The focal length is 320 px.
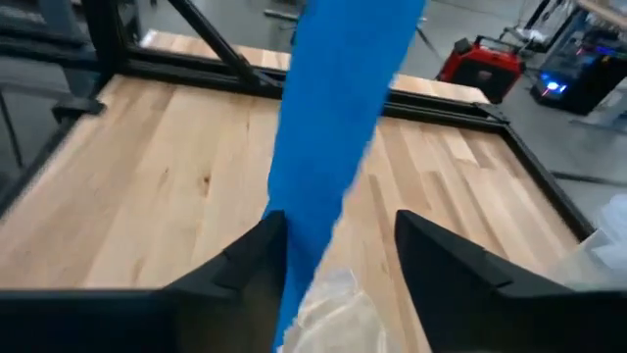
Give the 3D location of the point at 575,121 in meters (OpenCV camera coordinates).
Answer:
(2.243, -0.448, 2.662)

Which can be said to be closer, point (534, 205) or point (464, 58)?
point (534, 205)

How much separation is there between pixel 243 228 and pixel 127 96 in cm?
30.5

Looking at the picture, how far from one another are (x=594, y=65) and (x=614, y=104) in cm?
53.2

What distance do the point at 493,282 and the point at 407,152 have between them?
0.496 m

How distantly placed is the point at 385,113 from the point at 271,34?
7.911ft

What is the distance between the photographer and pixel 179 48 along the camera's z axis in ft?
2.037

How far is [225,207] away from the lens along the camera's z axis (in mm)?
384

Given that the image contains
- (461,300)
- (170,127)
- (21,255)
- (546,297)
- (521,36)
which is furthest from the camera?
(521,36)

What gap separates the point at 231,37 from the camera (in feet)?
8.277

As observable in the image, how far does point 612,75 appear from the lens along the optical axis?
2.552 metres

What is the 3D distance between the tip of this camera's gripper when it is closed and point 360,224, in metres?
0.307

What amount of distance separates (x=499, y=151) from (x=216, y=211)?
0.529 metres

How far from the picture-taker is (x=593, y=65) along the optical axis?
253.7cm

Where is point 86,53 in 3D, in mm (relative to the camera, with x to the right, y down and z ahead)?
(-369, -196, 508)

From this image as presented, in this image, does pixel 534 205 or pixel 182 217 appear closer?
pixel 182 217

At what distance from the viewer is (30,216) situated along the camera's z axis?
1.062 feet

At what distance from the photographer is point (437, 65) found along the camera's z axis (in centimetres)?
288.0

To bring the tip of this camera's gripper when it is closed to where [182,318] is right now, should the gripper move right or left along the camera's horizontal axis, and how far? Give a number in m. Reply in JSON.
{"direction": "left", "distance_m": 0.026}

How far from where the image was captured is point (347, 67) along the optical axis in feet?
0.273

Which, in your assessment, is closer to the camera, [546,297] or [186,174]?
[546,297]

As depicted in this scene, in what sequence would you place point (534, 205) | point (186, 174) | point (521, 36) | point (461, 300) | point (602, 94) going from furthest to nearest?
point (521, 36) → point (602, 94) → point (534, 205) → point (186, 174) → point (461, 300)

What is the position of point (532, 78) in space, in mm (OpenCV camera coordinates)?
(2197, -946, 3123)

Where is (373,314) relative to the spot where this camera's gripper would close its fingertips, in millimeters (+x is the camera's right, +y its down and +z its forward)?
(53, 128, 218)

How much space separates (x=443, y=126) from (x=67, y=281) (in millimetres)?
618

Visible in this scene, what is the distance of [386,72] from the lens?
8.0cm

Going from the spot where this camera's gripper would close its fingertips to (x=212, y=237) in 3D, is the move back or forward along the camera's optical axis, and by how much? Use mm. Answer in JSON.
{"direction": "forward", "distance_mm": 241}
